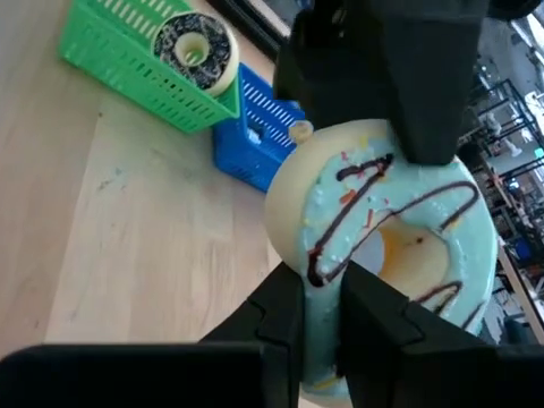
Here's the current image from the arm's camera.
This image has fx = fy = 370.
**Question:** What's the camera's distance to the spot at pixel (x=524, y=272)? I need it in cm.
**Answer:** approximately 249 centimeters

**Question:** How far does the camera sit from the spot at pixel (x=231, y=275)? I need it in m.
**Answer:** approximately 0.32 meters

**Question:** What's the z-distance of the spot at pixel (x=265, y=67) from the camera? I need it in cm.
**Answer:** approximately 58 centimeters

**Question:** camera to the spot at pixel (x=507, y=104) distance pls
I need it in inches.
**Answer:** approximately 180 inches

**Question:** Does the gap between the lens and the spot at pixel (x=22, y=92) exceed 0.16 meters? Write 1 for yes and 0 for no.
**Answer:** 1

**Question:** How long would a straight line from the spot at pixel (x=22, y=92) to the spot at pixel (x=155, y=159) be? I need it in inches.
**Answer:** approximately 4 inches

